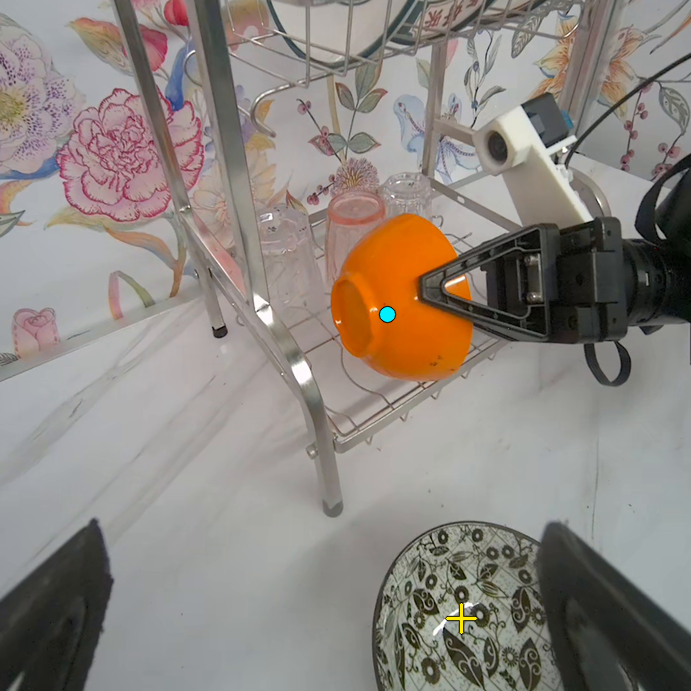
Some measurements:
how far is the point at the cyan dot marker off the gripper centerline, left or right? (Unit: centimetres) 4.3 cm right.
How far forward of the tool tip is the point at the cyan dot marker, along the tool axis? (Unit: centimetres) 18.3 cm.
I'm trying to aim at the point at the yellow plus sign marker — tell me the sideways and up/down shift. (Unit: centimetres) 8.3 cm right, 18.4 cm down.
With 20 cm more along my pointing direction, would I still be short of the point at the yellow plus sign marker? No.
